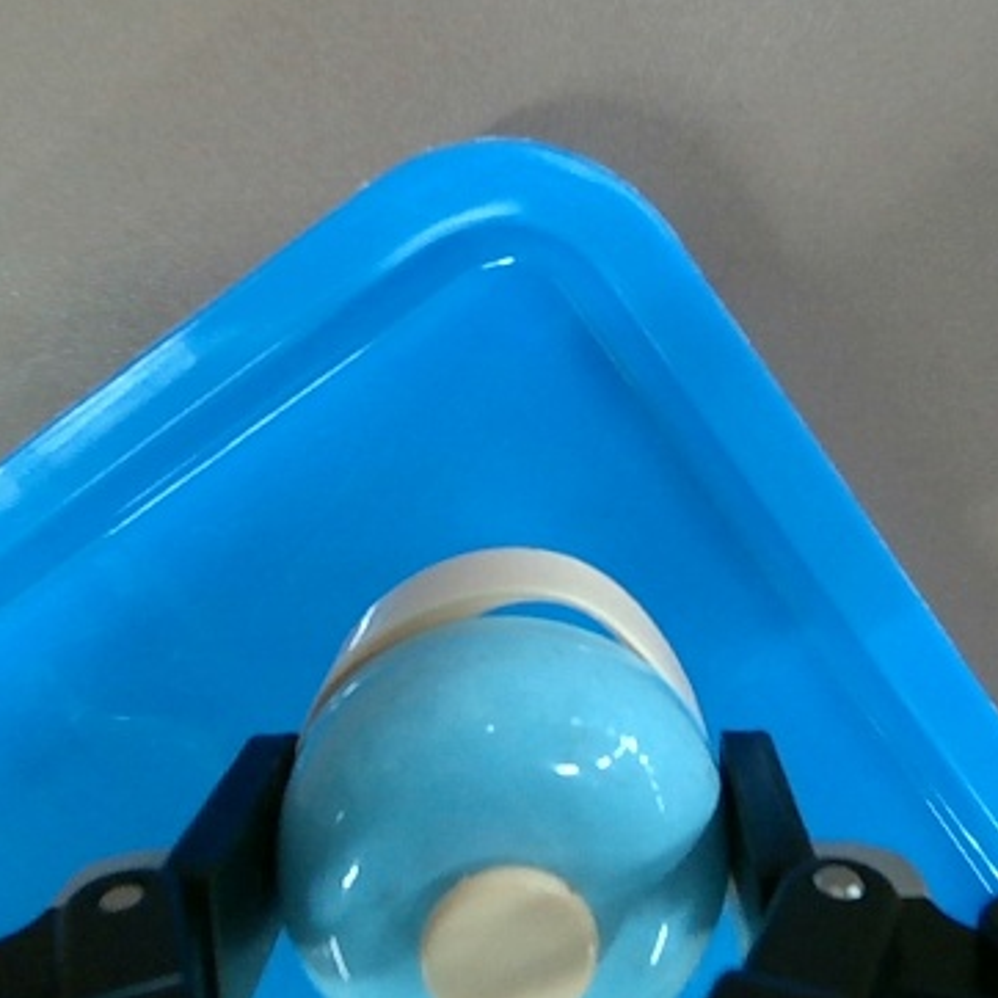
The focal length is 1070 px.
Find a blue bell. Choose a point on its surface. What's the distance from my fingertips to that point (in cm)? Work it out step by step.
Where the fingertips would meet: pixel (506, 778), depth ≈ 16.4 cm
Blue bell: pixel (494, 842), depth ≈ 11.6 cm
Forward = object depth - fingertip depth = 11.6 - 16.4 = -4.8 cm
Right of the fingertips ≈ 0.2 cm
Down from the fingertips ≈ -1.1 cm
Total distance = sqrt(forward^2 + right^2 + down^2) = sqrt((-4.8)^2 + 0.2^2 + (-1.1)^2) = 4.9 cm
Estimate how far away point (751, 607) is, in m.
0.235
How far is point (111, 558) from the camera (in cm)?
23.1
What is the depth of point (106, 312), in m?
0.220
